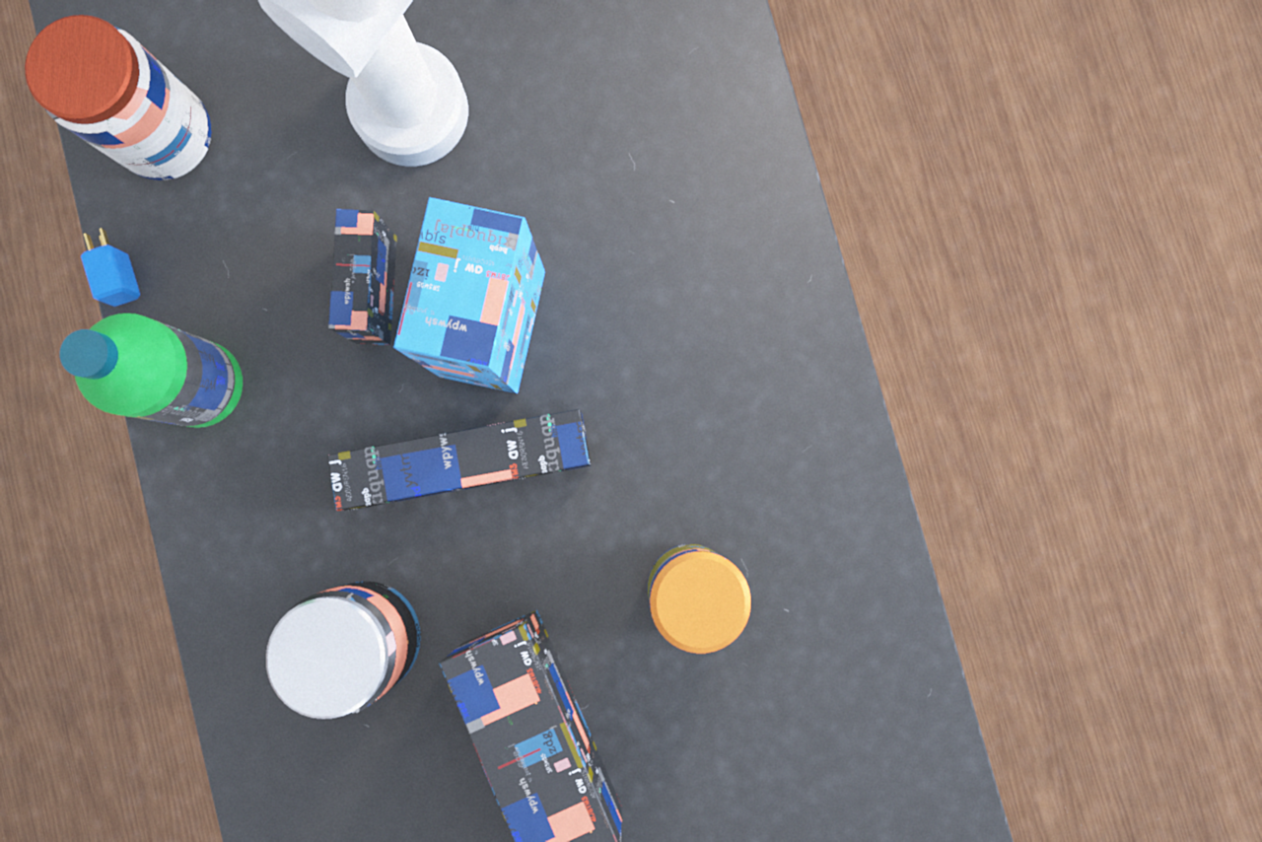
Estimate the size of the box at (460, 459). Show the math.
Physical size ≈ 19.2 cm
Edges: (332, 483), (586, 437)
Size in the image = √((586 - 332)² + (483 - 437)²) = 258 px
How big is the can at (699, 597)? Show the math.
Physical size ≈ 6.9 cm
Edges: (699, 545), (699, 652)
Size in the image = 652 - 545 = 107 px
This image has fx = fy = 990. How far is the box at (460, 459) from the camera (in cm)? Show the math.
Distance = focal length · physical size / size in the image = 990 · 19.2 / 258 = 73.7 cm
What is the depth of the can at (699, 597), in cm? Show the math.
Distance = focal length · physical size / size in the image = 990 · 6.9 / 107 = 63.8 cm
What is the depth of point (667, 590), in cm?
64.7
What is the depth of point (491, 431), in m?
0.74
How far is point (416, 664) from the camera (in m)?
0.76
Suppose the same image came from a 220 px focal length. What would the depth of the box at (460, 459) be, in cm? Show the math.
Distance = focal length · physical size / size in the image = 220 · 19.2 / 258 = 16.4 cm
